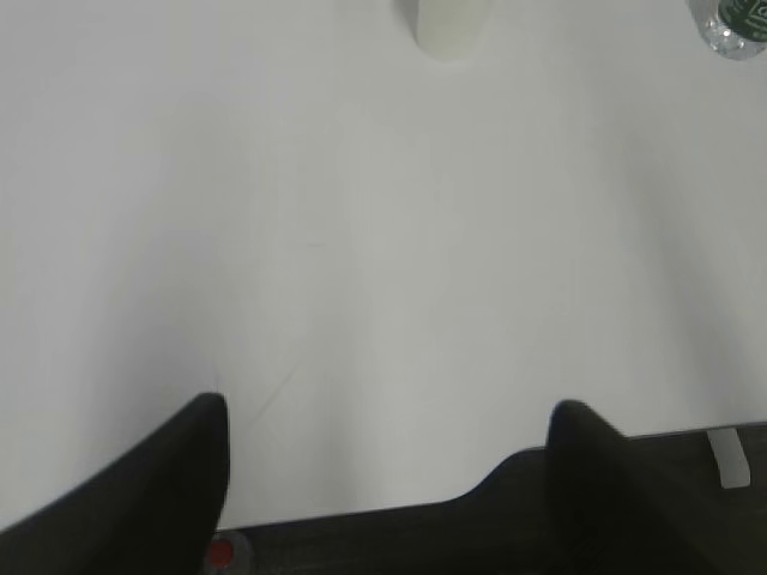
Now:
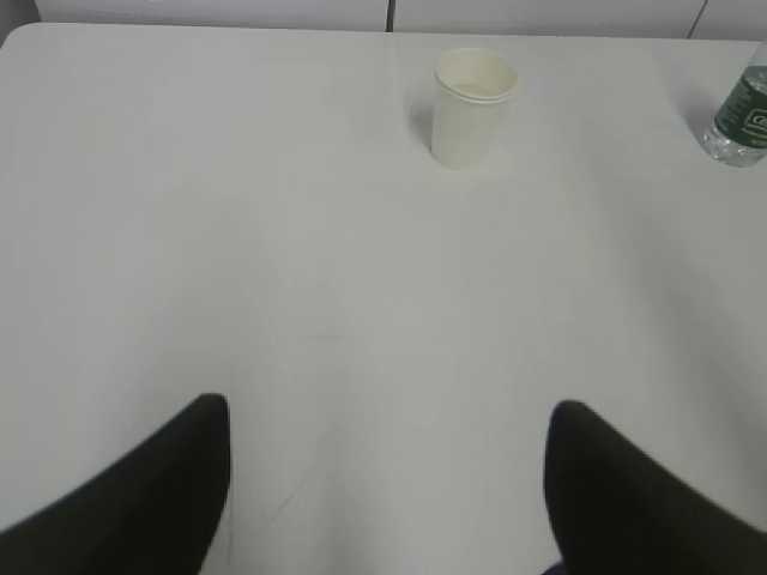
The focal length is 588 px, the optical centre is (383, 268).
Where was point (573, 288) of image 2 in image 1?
[552, 193]
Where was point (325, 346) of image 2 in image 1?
[305, 254]
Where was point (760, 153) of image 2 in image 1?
[760, 47]
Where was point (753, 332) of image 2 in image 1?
[722, 239]
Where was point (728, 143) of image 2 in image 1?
[728, 34]
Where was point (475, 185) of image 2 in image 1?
[461, 78]
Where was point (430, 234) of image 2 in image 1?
[412, 134]
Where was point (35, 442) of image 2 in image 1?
[29, 347]
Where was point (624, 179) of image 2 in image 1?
[617, 72]
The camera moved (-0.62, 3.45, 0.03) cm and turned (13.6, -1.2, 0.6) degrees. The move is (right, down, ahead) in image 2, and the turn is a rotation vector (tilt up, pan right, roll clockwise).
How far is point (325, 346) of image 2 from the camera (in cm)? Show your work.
Same point in image 1: (305, 254)
Lens distortion: small
Corrected for the turn = (305, 254) rotated by (-13.6, 1.2, -0.6) degrees = (317, 396)
Shift in y = 396 − 346 = 50 px
Pixels from centre = 396 − 268 = 128 px
Depth = (focal length × move down − pixels from centre × move ahead) ÷ shift = (588 × 3.45 − 128 × 0.03) ÷ 50 = (2028.6 − 3.84) ÷ 50 = 2024.76 ÷ 50 = 40.5 cm
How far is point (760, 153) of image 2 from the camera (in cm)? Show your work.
Same point in image 1: (760, 47)
Lens distortion: small
Corrected for the turn = (760, 47) rotated by (-13.6, 1.2, -0.6) degrees = (753, 190)
Shift in y = 190 − 153 = 37 px
Pixels from centre = 190 − 268 = -78 px
Depth = (focal length × move down − pixels from centre × move ahead) ÷ shift = (588 × 3.45 − (-78) × 0.03) ÷ 37 = (2028.6 − (-2.34)) ÷ 37 = 2030.94 ÷ 37 = 54.9 cm
